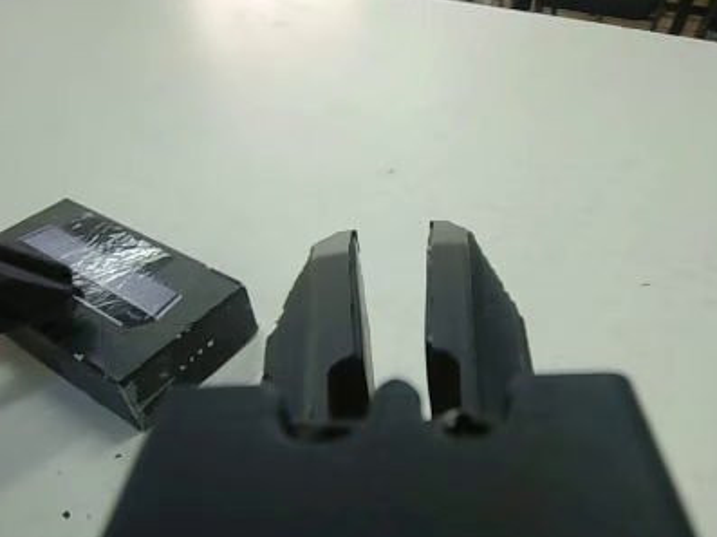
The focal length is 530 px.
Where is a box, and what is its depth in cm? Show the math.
Location: (159, 320)
Edges: (65, 377), (155, 241)
Size in pixels = sqrt((155 - 65)^2 + (377 - 241)^2) = 163 px
Actual size ≈ 6.0 cm
Depth = focal length * actual size / size in pixels = 530 * 6.0 / 163 = 19.5 cm
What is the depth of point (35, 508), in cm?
15.6
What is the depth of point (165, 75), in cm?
44.4
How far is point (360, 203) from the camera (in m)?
0.290
